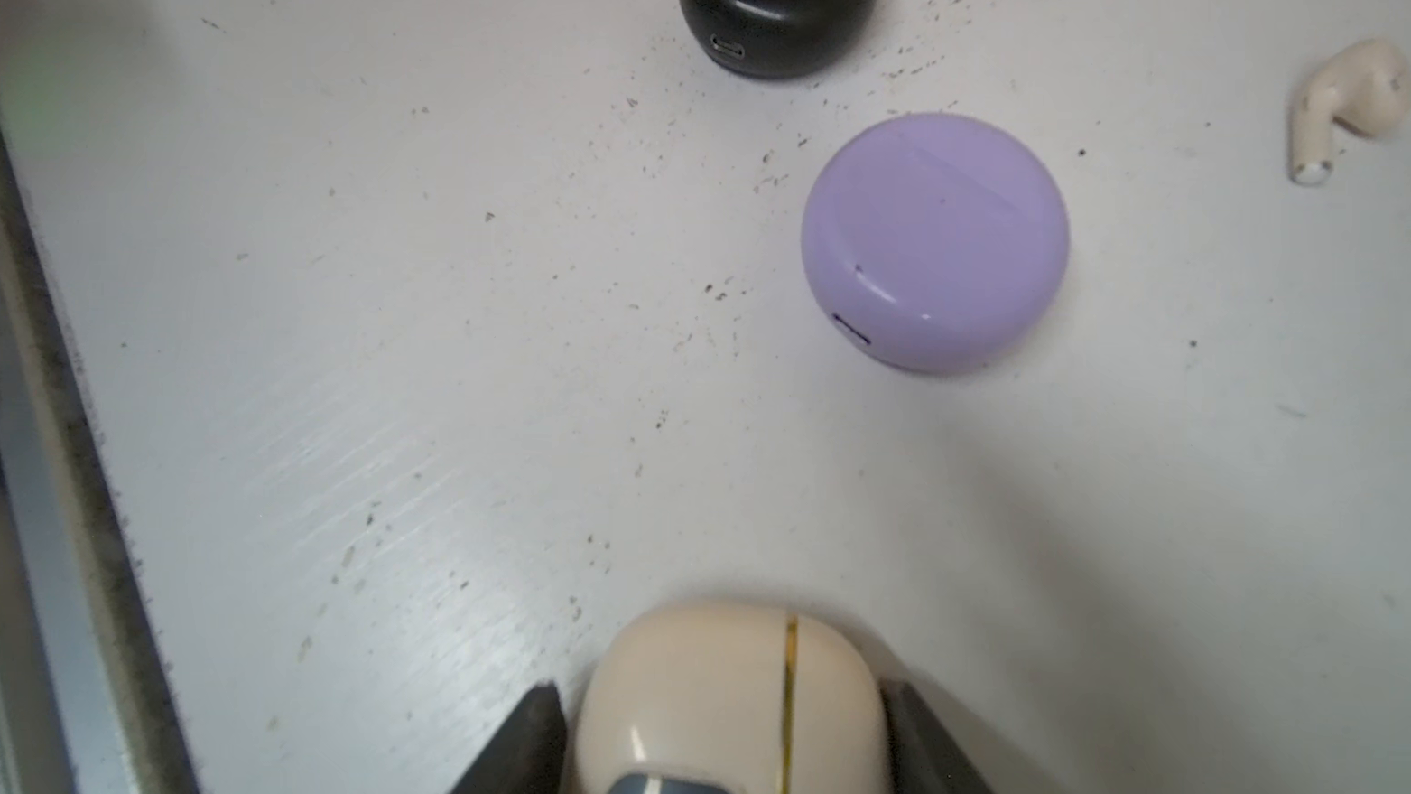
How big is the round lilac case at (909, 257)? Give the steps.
True size ≈ 4.7 cm
Opposite edges: (831, 318), (1038, 159)
Size in pixels = √((1038 − 831)² + (318 − 159)²) = 261 px
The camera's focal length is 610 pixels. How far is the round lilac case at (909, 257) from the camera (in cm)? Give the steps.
Depth = focal length × true size / size in pixels = 610 × 4.7 / 261 = 11.0 cm
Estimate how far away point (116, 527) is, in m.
0.12
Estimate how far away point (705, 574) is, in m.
0.11
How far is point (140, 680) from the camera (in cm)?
11.0
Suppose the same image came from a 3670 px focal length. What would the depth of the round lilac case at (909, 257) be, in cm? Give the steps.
Depth = focal length × true size / size in pixels = 3670 × 4.7 / 261 = 66.1 cm
